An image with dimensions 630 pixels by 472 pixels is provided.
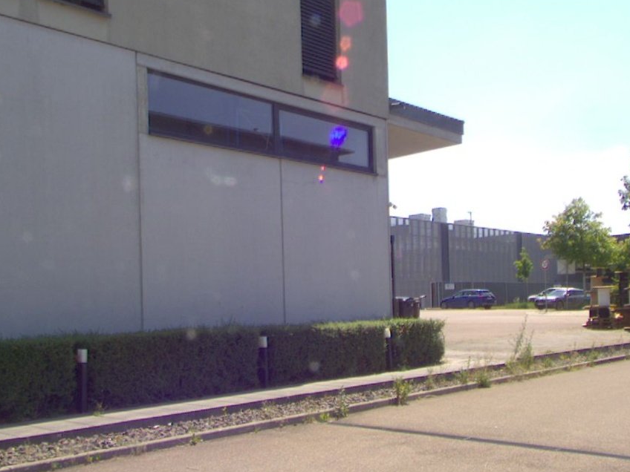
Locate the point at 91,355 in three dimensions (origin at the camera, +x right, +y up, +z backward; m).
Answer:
(-2.71, -1.39, -8.67)

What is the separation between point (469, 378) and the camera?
1194 centimetres

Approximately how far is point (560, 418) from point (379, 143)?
7.60 metres

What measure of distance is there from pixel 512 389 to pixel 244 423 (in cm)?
522

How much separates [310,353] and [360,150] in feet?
17.3

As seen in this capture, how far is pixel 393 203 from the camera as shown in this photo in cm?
1510

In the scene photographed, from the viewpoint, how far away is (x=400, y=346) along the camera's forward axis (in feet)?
42.7

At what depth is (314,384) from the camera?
10.7 meters

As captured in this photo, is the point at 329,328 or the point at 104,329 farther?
the point at 329,328

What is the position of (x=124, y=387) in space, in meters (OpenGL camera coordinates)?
(-2.36, -1.80, -8.84)

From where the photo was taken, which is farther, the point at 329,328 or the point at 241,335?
the point at 329,328

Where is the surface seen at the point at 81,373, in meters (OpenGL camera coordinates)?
(-2.78, -1.58, -8.48)

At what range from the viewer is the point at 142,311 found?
34.5 ft

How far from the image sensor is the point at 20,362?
25.9 feet

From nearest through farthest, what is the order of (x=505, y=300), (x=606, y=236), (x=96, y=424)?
1. (x=96, y=424)
2. (x=606, y=236)
3. (x=505, y=300)

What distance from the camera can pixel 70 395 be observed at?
8.37m

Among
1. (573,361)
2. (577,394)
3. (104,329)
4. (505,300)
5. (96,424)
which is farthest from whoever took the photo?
(505,300)

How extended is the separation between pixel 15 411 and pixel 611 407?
743 centimetres

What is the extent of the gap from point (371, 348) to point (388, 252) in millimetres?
2988

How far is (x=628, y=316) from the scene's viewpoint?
2641cm

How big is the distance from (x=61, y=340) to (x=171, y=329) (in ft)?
5.32

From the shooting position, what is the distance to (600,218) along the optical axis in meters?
46.9

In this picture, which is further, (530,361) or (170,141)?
(530,361)
